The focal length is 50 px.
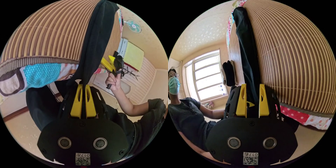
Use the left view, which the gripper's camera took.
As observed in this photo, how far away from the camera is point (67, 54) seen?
0.133m

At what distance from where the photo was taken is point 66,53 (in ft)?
0.419
